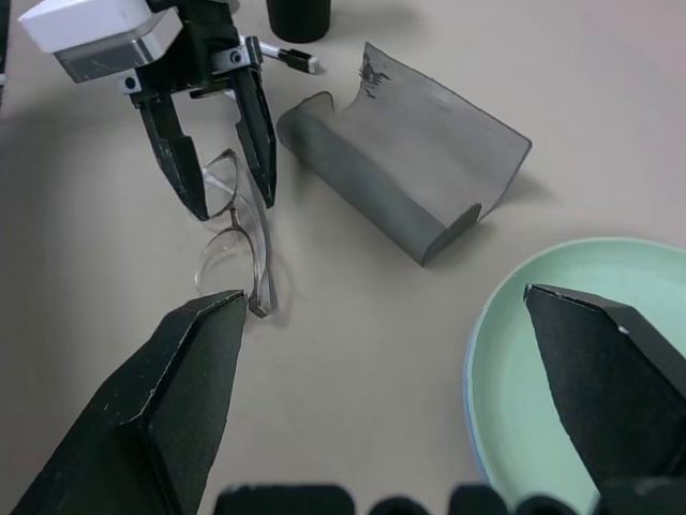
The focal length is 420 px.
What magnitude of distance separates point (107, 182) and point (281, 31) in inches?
7.74

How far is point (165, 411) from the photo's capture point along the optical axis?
63 mm

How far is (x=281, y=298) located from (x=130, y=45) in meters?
0.14

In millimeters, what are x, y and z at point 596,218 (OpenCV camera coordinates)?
(167, -26, 269)

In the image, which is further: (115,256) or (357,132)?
(357,132)

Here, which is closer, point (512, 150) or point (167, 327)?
point (167, 327)

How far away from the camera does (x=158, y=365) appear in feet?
0.22

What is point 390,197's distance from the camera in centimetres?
24.2

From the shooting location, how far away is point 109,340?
22.3 cm

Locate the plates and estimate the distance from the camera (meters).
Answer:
(516, 376), 0.204 meters

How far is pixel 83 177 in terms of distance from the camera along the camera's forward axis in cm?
28.5

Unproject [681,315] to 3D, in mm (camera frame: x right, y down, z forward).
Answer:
(186, 31, 224)

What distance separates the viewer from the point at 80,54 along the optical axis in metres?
0.15

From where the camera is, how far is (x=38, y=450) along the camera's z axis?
194 mm

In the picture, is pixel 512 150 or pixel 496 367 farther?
pixel 512 150

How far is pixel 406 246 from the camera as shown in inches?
9.63

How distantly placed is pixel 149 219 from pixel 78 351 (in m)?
0.09

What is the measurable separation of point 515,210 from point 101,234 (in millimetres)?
262
